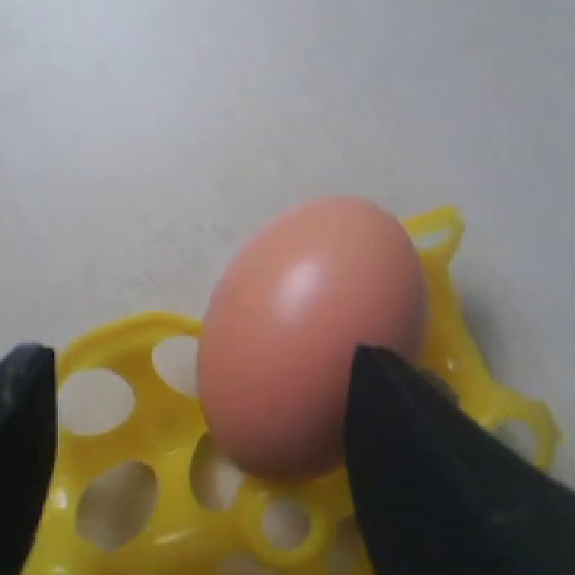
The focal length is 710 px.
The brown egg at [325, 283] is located 2.9 cm from the end effector's fingertips.
